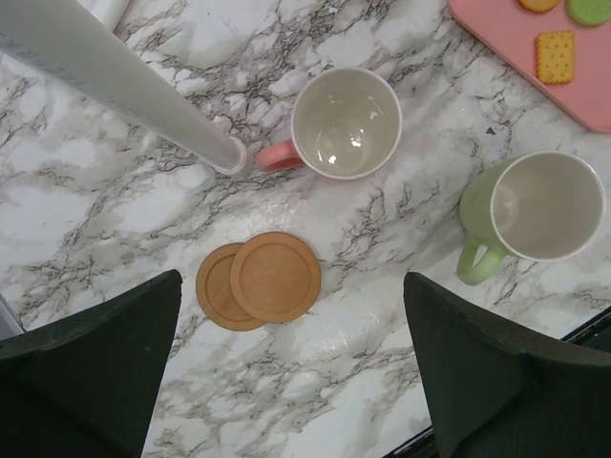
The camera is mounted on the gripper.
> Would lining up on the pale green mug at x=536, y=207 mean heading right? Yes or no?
yes
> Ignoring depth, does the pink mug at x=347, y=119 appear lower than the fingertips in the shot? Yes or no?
no
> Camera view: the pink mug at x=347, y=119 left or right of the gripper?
right
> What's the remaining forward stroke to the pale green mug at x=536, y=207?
151 millimetres
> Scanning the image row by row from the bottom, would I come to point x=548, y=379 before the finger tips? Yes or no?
yes
